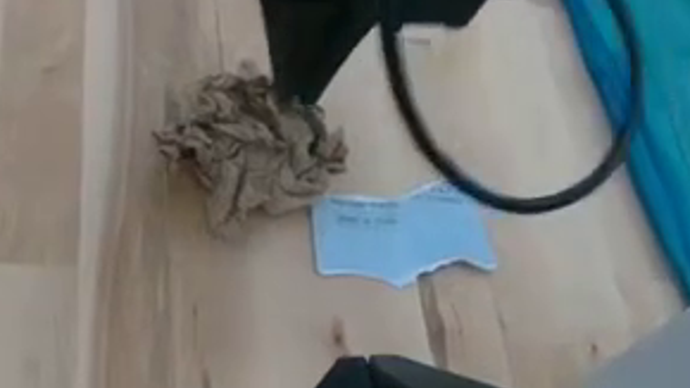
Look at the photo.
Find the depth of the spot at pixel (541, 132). approx. 515 mm
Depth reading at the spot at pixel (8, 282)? approx. 345 mm
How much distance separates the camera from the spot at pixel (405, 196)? approx. 450 mm
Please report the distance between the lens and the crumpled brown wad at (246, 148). approx. 408 mm
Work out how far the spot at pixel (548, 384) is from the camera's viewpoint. approx. 417 mm
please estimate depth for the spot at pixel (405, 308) approx. 411 mm
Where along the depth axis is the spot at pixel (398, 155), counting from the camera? approx. 463 mm
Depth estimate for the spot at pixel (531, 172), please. approx. 493 mm
